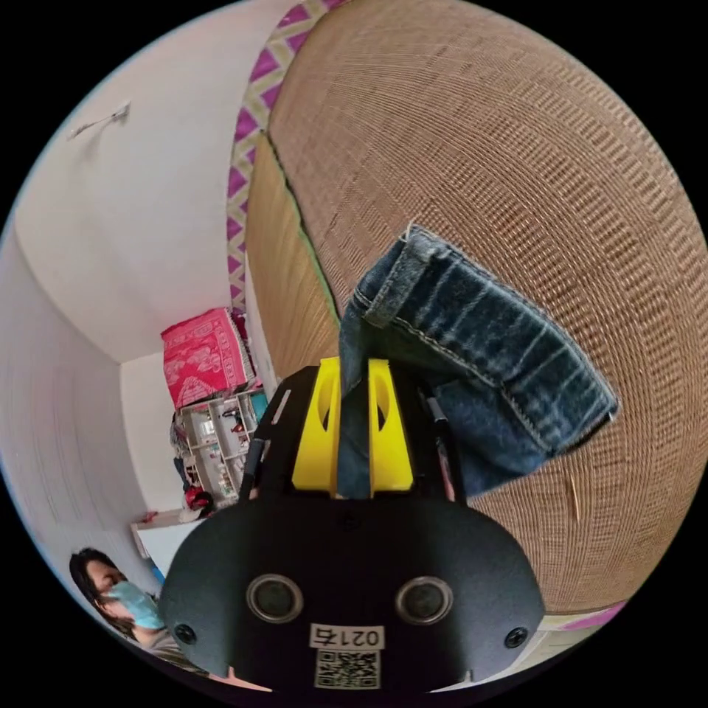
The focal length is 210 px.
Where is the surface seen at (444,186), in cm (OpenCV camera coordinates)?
(9.3, -19.1, 16.9)

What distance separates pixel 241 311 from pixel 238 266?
790 mm

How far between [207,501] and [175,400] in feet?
4.099

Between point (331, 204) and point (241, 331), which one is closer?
point (331, 204)

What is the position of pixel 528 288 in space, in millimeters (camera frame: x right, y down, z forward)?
(145, -63, 138)

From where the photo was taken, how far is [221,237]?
1.373 m

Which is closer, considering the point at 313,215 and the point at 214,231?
the point at 313,215

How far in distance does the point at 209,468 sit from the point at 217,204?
2881mm

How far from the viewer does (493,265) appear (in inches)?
6.27

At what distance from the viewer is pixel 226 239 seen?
1.416 metres

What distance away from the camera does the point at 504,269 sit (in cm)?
15.3

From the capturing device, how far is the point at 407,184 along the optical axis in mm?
207

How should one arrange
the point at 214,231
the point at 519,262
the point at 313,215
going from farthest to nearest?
1. the point at 214,231
2. the point at 313,215
3. the point at 519,262

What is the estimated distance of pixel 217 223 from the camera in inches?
48.45

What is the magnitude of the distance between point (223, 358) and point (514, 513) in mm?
2674

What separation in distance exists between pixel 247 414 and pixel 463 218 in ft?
9.589

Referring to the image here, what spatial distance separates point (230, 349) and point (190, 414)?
3.617 feet

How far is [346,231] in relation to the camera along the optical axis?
337 millimetres

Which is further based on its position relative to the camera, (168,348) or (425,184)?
(168,348)

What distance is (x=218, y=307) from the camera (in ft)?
7.284

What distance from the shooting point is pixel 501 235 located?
143 mm

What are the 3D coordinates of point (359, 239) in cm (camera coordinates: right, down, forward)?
(0.2, -20.5, 31.6)

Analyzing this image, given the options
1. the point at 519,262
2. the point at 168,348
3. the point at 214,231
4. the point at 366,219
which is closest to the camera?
the point at 519,262
